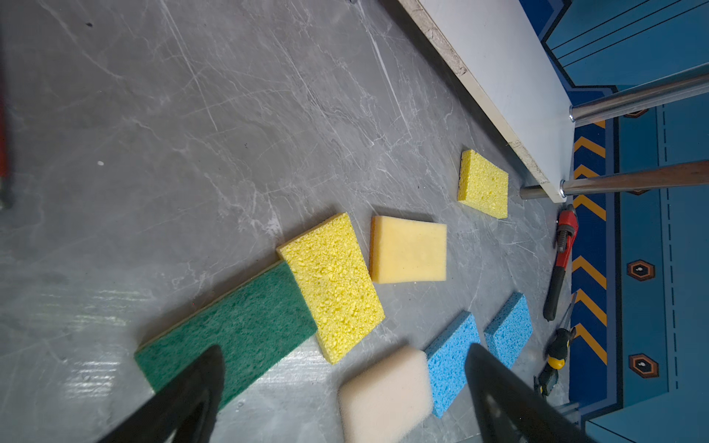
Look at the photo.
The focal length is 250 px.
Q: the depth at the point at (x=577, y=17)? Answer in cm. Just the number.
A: 50.8
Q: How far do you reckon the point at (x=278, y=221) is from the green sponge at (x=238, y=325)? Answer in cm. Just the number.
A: 8.7
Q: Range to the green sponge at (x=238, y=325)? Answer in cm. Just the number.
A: 19.2
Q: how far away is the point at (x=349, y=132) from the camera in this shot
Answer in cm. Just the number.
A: 27.9
